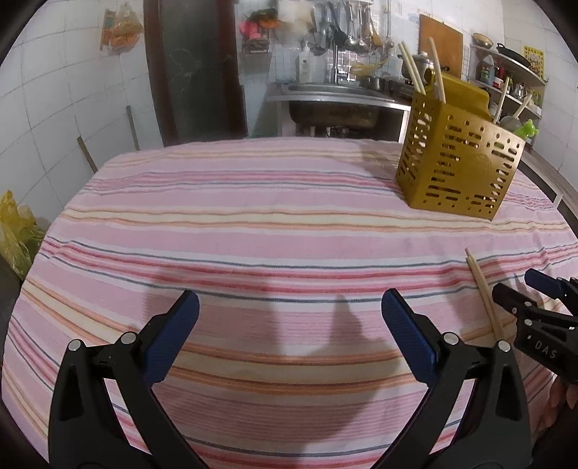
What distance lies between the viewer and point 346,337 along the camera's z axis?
0.431 feet

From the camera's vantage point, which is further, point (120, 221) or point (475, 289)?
point (120, 221)

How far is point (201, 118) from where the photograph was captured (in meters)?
1.333

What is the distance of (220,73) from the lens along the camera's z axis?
1.121 m

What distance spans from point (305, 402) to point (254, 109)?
4.969 ft

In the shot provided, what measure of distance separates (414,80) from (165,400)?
0.380 metres

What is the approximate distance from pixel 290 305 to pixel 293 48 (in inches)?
56.95

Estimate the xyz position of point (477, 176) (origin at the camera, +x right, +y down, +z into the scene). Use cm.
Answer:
(22.1, -6.3, 18.7)

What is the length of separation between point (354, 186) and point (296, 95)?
0.700 meters

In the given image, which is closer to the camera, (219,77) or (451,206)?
(451,206)

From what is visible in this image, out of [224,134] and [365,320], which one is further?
[224,134]

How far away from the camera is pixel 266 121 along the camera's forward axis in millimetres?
1364

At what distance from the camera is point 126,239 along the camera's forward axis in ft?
0.624

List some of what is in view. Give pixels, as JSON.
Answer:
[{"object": "chopsticks", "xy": [484, 292]}]

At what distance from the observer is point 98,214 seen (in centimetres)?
22.0

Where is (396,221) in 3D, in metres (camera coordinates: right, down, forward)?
(0.110, -0.009, 0.212)

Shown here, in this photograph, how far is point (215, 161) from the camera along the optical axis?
304 mm

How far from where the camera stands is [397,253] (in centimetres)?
18.1
